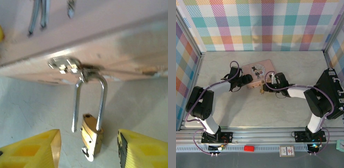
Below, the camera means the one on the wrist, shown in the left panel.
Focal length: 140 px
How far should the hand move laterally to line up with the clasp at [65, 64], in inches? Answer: 0.6 inches to the left.
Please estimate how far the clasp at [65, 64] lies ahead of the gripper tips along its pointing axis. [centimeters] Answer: 1.2 centimeters.
